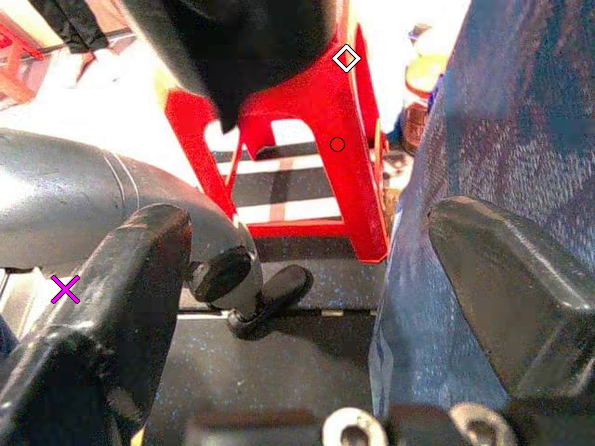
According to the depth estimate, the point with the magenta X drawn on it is 60 mm from the camera.
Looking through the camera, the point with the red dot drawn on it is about 490 mm away.
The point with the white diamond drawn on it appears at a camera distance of 417 mm.
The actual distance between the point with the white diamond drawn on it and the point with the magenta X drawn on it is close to 415 mm.
